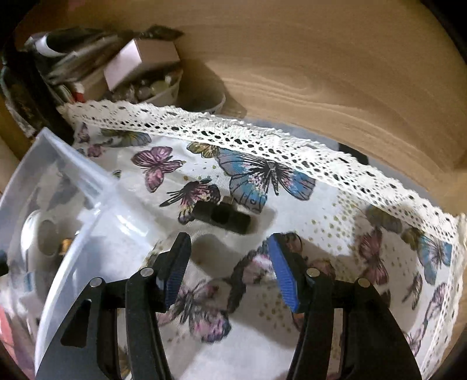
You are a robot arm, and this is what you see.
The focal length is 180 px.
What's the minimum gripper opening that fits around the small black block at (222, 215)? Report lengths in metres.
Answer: Approximately 0.020 metres.
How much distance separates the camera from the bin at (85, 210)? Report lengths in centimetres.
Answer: Approximately 13.9 centimetres.
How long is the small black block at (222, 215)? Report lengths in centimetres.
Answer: Approximately 4.6 centimetres.
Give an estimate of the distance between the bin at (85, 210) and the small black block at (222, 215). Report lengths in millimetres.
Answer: Approximately 140 millimetres.
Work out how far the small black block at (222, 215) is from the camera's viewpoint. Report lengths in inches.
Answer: Approximately 5.3 inches.
